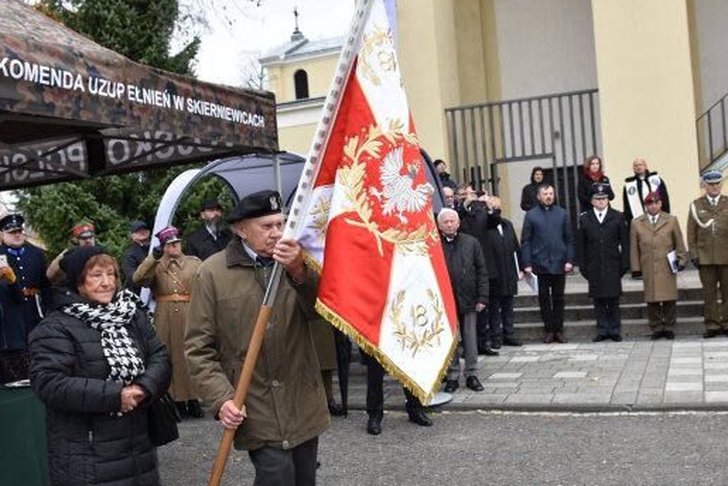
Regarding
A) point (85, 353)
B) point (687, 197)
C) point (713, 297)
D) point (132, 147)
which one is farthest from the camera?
point (687, 197)

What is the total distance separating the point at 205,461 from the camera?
273 inches

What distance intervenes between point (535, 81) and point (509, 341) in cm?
798

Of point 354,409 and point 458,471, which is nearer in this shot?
point 458,471

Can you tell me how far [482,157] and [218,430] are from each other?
33.9 feet

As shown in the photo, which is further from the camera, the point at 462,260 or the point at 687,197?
the point at 687,197

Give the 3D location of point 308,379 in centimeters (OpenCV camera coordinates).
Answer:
(-26, 64, 423)

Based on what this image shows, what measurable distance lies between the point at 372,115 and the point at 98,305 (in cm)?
157

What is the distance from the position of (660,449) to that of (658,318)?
16.7 feet

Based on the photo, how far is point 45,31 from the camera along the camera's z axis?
5.48m

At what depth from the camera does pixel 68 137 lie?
7.37m

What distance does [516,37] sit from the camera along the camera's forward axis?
18078 millimetres

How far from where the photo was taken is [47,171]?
8022mm

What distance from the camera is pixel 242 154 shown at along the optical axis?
23.9 feet

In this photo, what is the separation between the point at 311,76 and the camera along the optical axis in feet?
158

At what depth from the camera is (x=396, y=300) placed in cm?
421

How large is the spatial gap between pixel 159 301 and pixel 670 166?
9531mm

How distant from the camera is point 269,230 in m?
4.17

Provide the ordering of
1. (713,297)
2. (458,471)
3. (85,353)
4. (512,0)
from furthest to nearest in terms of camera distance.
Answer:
(512,0) → (713,297) → (458,471) → (85,353)

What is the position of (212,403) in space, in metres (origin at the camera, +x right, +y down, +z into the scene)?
(-0.67, 0.71, 3.99)

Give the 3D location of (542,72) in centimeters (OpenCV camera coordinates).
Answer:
(348, -332, 1789)

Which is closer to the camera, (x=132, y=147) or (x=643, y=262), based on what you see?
(x=132, y=147)

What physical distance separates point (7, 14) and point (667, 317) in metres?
8.51
